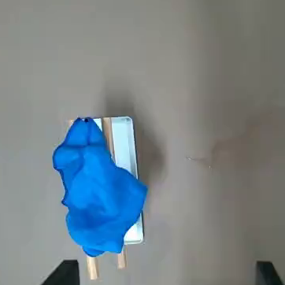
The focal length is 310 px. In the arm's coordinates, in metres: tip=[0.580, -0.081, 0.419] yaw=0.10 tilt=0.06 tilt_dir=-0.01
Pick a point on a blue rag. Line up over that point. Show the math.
Blue rag: pixel (98, 187)
Going straight down, the gripper lands at: (171, 164)
Gap right in the picture ≈ -0.099 m
Gap up in the picture ≈ -0.009 m
Picture right, in the arm's axes = (cos(yaw), sin(yaw)) = (cos(0.10), sin(0.10)) = (0.995, 0.100)
Picture up, in the arm's axes = (-sin(yaw), cos(yaw)) = (-0.100, 0.995)
Move = gap right * picture right + gap up * picture up = -0.099 * (0.995, 0.100) + (-0.009) * (-0.100, 0.995) = (-0.098, -0.019) m
Target = tip + move = (0.580, -0.081) + (-0.098, -0.019) = (0.482, -0.100) m
Distance to move = sqrt((-0.098)^2 + (-0.019)^2) = 0.100 m
Already lined up (within 0.02 m)? 0.100 >= 0.02, so no
